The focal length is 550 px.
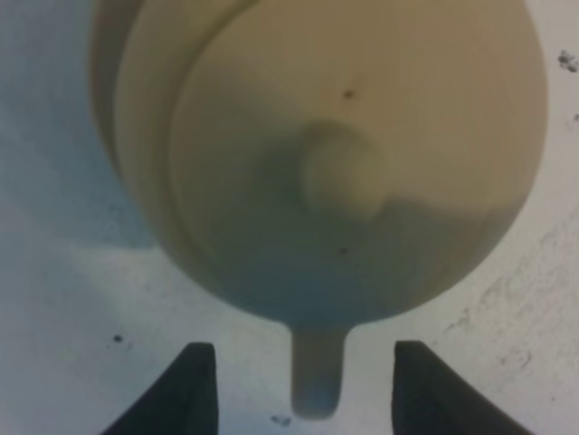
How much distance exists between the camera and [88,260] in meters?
0.17

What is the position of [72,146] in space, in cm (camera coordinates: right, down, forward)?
(-6.2, -2.0, 15.9)

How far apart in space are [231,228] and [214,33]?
33mm

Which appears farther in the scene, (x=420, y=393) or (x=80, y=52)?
(x=80, y=52)

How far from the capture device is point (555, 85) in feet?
0.53

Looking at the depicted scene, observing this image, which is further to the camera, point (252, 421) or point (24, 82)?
point (252, 421)

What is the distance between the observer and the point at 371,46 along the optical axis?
0.09 metres

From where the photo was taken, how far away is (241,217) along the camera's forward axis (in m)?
0.10

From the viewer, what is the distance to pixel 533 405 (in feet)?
0.69

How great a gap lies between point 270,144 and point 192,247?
0.090 feet

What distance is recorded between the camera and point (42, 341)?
7.33 inches

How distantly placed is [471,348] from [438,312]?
21mm

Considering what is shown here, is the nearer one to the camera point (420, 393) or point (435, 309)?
point (420, 393)

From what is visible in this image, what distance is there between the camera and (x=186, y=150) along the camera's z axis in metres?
0.10

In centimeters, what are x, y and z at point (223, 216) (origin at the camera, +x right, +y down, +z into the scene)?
(-1.2, 0.0, 9.8)

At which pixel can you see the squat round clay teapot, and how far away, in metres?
(335,153), 0.089 metres

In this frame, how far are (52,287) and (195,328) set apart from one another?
0.05 m

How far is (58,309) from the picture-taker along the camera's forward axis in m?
0.18
